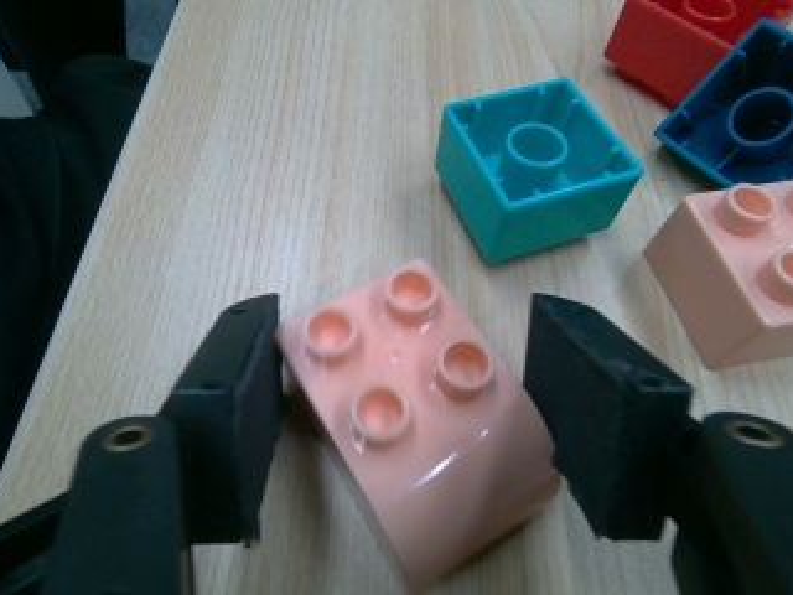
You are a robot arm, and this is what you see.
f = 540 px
For my lab report, what is the width of the salmon-pink block at (427, 412) in centimeters? Tell me briefly.

About 2.9cm, judging by the image.

How long is the salmon-pink block at (427, 412) in actual size in centimeters? Tell me briefly.

Probably 4.8cm.

